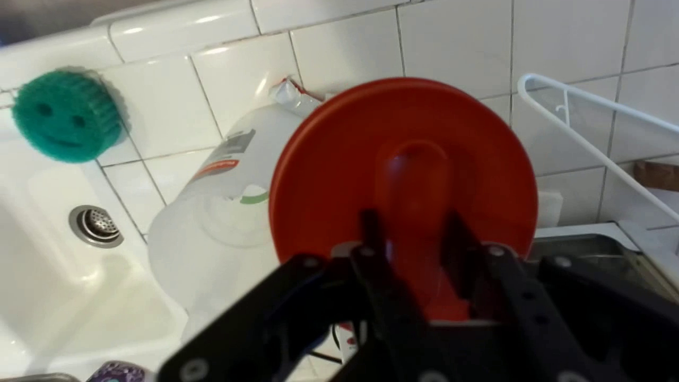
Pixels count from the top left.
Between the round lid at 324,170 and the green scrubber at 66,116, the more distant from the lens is the green scrubber.
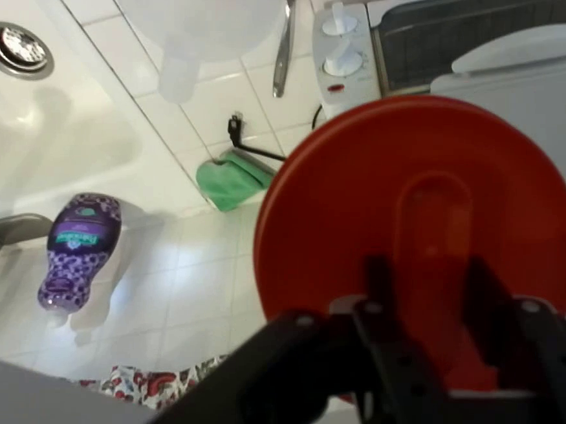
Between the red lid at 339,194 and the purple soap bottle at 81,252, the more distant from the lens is the purple soap bottle.
